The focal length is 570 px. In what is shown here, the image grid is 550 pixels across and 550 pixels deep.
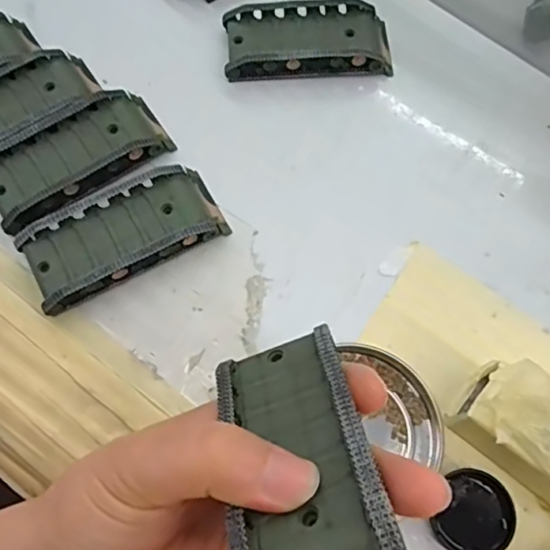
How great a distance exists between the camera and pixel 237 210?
30.8 centimetres

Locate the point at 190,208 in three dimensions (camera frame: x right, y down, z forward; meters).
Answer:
(-0.043, -0.034, 0.293)

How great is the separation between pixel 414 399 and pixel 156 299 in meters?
0.134

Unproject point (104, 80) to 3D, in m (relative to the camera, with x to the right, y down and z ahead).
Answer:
(-0.100, -0.114, 0.336)

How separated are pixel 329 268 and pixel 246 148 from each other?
0.280 feet

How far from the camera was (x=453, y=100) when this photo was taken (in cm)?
33.8

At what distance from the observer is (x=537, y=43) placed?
1.129 ft

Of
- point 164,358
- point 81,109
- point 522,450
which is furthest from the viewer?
point 81,109

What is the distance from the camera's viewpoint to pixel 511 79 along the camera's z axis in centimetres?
34.4

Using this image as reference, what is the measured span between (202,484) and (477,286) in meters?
0.190

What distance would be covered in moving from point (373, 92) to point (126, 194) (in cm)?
15.4

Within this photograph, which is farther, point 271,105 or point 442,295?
point 271,105

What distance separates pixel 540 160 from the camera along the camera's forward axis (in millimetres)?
321

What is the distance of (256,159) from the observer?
1.051ft

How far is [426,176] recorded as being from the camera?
317 mm

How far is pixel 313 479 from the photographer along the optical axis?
15.9 cm

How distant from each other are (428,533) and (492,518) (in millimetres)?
30

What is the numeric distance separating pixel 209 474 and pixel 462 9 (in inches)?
13.08

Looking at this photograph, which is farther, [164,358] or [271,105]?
[271,105]

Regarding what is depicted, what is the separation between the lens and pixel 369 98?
0.334m

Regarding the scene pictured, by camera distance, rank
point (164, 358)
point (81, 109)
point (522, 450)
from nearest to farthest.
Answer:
point (522, 450) → point (164, 358) → point (81, 109)

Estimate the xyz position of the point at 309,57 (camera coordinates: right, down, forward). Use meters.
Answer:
(0.020, -0.124, 0.326)
